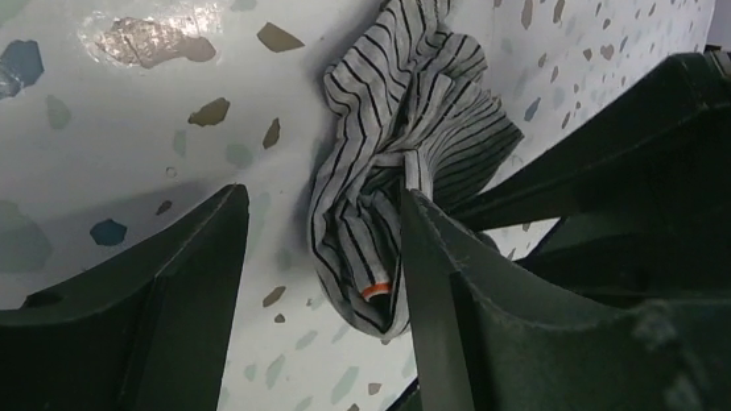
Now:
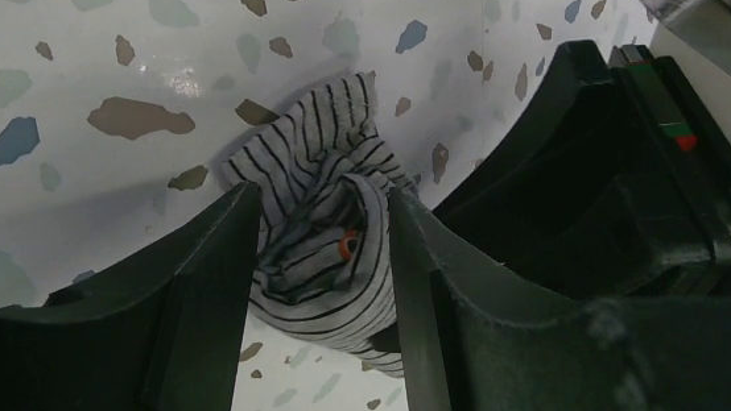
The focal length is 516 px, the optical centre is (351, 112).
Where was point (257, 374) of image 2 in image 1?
[281, 319]
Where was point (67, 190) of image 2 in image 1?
[79, 128]
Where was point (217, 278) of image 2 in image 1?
on the gripper
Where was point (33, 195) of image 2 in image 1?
[40, 134]
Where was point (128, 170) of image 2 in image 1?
[145, 104]
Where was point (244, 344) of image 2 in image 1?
[268, 290]
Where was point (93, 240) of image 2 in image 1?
[109, 184]
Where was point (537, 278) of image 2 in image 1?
moved
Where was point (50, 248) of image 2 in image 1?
[63, 195]
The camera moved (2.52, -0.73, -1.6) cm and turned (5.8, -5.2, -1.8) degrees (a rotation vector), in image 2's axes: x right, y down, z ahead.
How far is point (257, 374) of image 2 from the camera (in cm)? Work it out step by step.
Same point in image 1: (281, 319)
Lens distortion: small
With the camera's turn undone = (281, 319) rotated by (-5.8, 5.2, 1.8) degrees = (319, 379)
Shift in x = 319 - 257 = 62 px
Pixels from centre = 319 - 351 = -32 px
Depth = (focal length * move right - pixels from centre * move ahead) / shift = (516 * 2.52 - (-32) * (-1.6)) / 62 = (1300.32 - 51.2) / 62 = 1249.12 / 62 = 20.1 cm
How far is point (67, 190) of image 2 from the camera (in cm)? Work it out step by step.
Same point in image 1: (79, 128)
Lens distortion: small
With the camera's turn undone = (79, 128) rotated by (-5.8, 5.2, 1.8) degrees = (133, 171)
Shift in x = 133 - 67 = 66 px
Pixels from centre = 133 - 351 = -218 px
Depth = (focal length * move right - pixels from centre * move ahead) / shift = (516 * 2.52 - (-218) * (-1.6)) / 66 = (1300.32 - 348.8) / 66 = 951.52 / 66 = 14.4 cm
